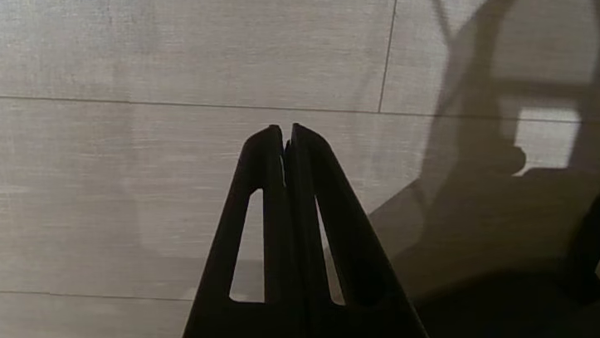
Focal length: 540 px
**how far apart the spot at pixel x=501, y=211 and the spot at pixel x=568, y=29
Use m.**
0.160 meters

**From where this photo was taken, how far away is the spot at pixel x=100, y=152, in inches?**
17.5 inches

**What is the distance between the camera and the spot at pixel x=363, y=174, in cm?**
47.4 centimeters

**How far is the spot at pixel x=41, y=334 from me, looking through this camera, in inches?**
20.5 inches

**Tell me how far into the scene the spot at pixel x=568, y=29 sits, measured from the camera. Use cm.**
43.8 centimeters

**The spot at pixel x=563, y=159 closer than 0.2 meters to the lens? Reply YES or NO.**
NO

